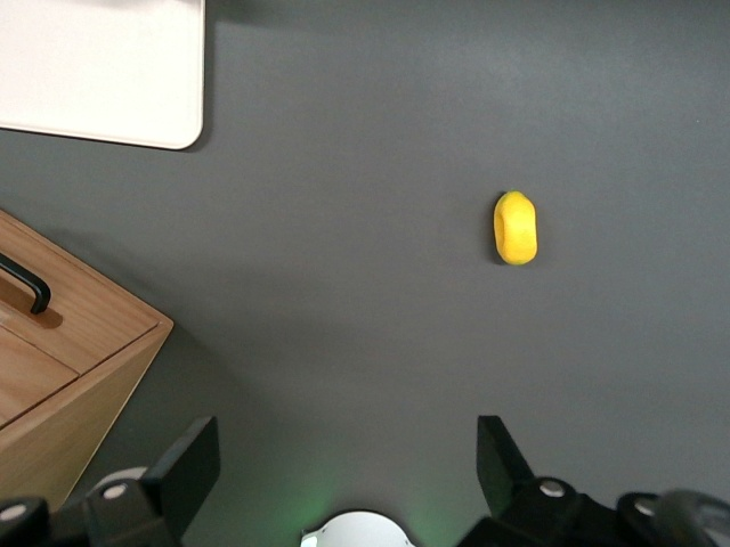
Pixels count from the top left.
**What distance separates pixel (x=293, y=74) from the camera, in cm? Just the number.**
49.8

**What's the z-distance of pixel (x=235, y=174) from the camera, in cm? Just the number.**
53.0

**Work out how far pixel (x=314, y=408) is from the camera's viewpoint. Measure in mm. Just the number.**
611

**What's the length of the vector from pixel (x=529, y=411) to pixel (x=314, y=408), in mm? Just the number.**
297

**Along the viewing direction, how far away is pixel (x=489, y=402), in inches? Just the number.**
23.6

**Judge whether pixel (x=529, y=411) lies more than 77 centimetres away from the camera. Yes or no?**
No.

